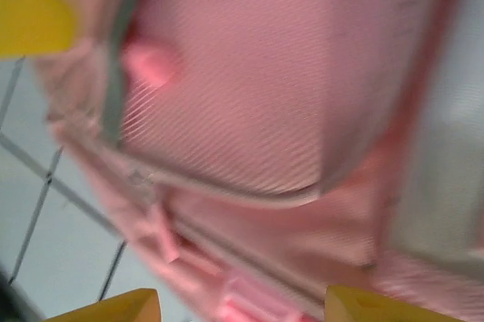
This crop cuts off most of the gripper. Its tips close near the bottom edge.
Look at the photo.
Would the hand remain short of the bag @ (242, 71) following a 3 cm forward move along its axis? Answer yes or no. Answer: yes
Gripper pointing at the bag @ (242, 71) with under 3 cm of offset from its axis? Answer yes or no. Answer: no
